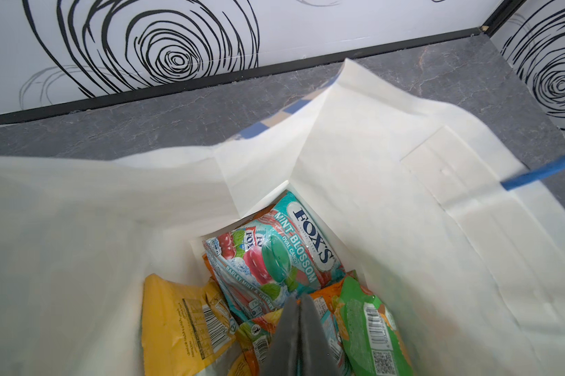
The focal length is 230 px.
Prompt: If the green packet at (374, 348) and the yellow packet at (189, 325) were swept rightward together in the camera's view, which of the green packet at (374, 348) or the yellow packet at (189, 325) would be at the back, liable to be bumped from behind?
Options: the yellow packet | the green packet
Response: the yellow packet

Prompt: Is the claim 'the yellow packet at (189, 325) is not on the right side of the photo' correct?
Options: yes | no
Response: yes

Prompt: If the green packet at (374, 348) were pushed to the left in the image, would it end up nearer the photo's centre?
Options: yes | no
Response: yes

